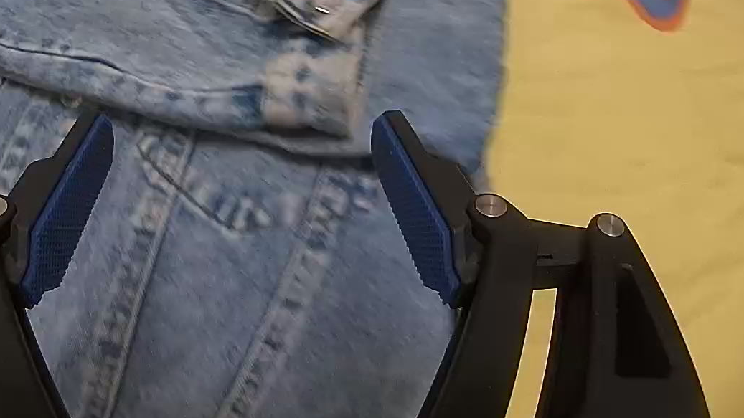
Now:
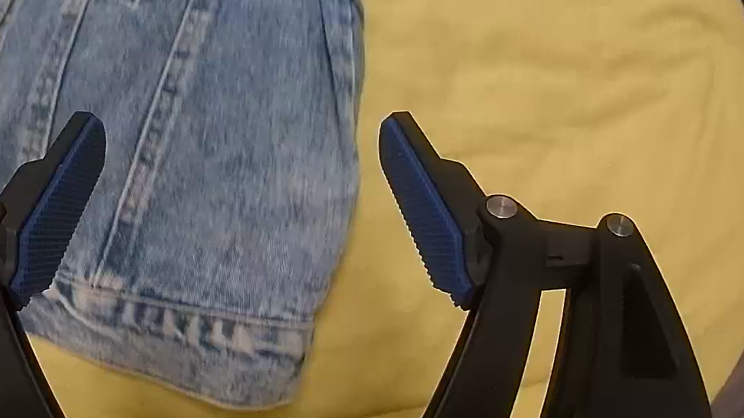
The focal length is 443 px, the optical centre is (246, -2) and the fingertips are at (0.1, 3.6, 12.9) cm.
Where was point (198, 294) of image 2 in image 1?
out of view
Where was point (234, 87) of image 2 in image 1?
[348, 347]
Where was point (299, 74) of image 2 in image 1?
[423, 339]
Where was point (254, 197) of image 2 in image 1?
out of view
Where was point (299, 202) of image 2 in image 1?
out of view
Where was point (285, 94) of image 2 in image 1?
[404, 358]
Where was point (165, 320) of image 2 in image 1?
out of view
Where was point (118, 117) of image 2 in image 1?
[206, 363]
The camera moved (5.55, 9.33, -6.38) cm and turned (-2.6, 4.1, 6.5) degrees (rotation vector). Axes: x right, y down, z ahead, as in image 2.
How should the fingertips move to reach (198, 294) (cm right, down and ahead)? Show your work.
Same point in image 1: out of view, so can't triangulate
Depth: about 15.9 cm
Right of the camera: about -2.1 cm
Down from the camera: about 12.7 cm
From the fingertips = (right, down, depth) - fingertips = (-2.1, 12.7, 15.9) - (0.1, 3.6, 12.9) = (-2.2, 9.1, 3.0) cm
Between the fingers? no
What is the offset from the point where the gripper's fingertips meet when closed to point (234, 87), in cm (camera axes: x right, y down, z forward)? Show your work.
Same point in image 1: (348, 347)
Lens distortion: too large to triangulate
Depth: about 21.6 cm
Right of the camera = (x - centre x) * depth / focal length = (234 - 246) * 21.6 / 443 = -0.6 cm
Down from the camera = (y - centre y) * depth / focal length = (87 - (-2)) * 21.6 / 443 = 4.3 cm
From the fingertips = (right, down, depth) - fingertips = (-0.6, 4.3, 21.6) - (0.1, 3.6, 12.9) = (-0.7, 0.7, 8.7) cm
Between the fingers? no
